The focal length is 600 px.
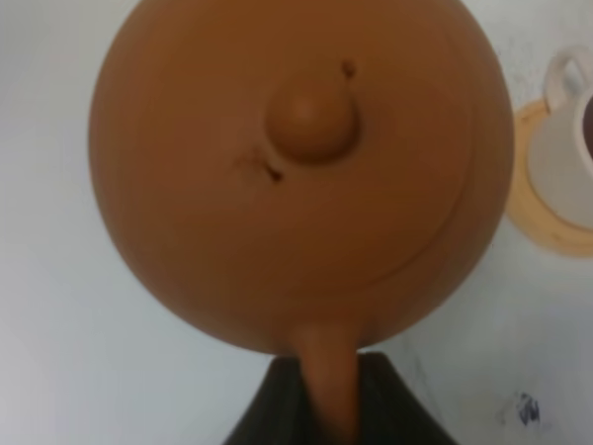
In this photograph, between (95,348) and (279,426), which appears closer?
(279,426)

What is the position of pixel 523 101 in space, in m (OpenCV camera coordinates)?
(0.104, -0.055, 0.277)

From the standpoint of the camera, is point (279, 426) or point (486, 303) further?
point (486, 303)

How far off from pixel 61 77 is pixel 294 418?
20.1cm

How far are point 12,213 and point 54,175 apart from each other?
2.1cm

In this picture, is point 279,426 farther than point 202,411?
No

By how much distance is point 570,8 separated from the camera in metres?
0.30

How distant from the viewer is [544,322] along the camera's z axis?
25.0cm

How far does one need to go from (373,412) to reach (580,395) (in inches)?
7.31

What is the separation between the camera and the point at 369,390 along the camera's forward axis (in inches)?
3.90

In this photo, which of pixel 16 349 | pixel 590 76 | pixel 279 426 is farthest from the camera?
pixel 590 76

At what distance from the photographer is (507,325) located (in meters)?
0.25

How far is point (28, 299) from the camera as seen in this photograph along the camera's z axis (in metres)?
0.23

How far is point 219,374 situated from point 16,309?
0.256 ft

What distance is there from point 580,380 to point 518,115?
112mm

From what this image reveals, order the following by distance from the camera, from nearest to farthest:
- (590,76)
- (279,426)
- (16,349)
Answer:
1. (279,426)
2. (16,349)
3. (590,76)

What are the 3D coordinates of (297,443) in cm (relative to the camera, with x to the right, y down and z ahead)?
(0.0, 3.4, 9.4)

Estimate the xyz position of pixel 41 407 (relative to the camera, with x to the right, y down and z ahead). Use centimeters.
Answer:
(-9.1, 6.6, 21.7)

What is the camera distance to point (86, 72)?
24.9cm

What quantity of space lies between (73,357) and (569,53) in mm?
246

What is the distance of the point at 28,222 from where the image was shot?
231 millimetres

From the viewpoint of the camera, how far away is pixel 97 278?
0.756 ft

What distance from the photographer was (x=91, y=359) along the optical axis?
22.4 cm
